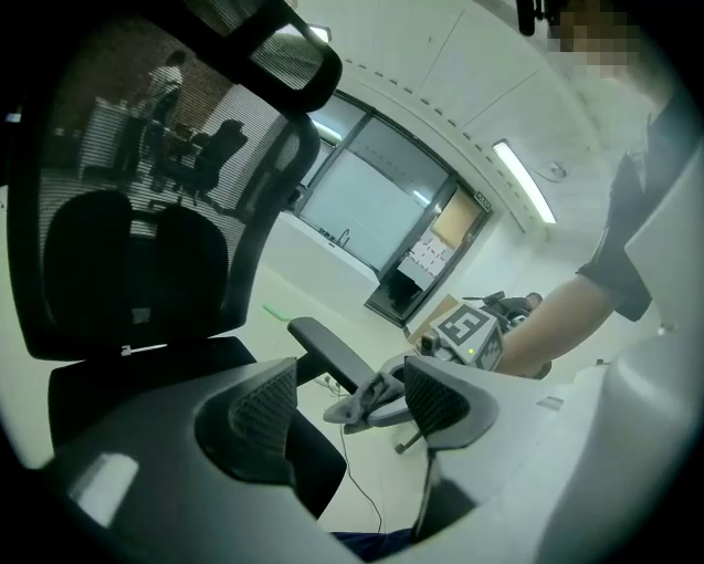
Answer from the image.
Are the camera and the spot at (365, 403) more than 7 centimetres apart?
Yes.
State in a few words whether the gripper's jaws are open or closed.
Open, with a gap between them
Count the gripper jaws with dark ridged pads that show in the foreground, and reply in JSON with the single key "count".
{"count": 2}
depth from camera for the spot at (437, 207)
About 246 centimetres.
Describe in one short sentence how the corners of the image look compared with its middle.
The corners are blacked out by a round fisheye vignette, while the middle is bright.
